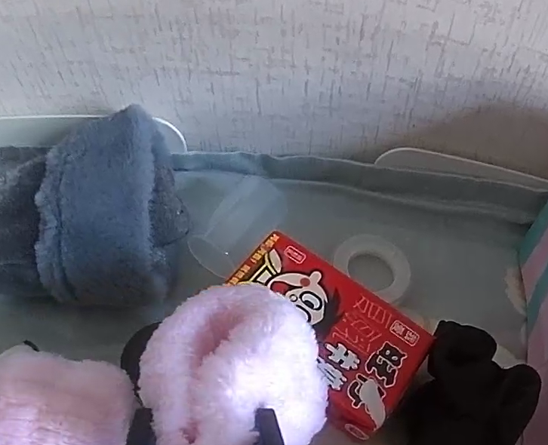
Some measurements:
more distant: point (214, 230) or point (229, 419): point (214, 230)
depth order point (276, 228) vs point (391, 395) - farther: point (276, 228)
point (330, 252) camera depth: 23.8 centimeters
